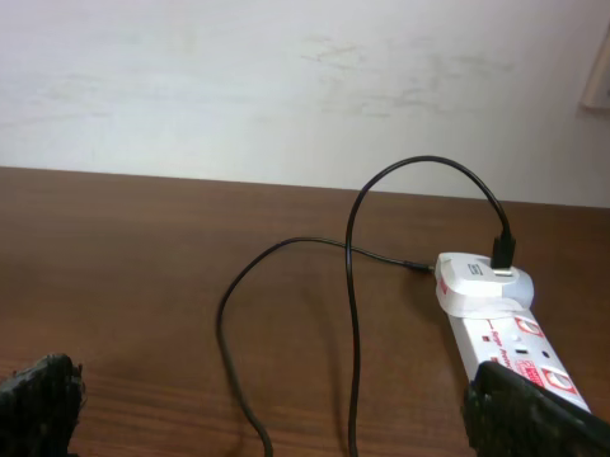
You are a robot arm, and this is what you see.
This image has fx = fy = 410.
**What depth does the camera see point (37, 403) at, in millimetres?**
76 mm or so.

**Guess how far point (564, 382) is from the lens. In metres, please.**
I'd say 0.295 m.

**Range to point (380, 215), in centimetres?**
Somewhere near 55.9 cm.

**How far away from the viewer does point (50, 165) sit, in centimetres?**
Roughly 63.2 cm from the viewpoint.

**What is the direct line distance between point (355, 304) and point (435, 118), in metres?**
Looks like 0.314 m.

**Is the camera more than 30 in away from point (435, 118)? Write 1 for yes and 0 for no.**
0

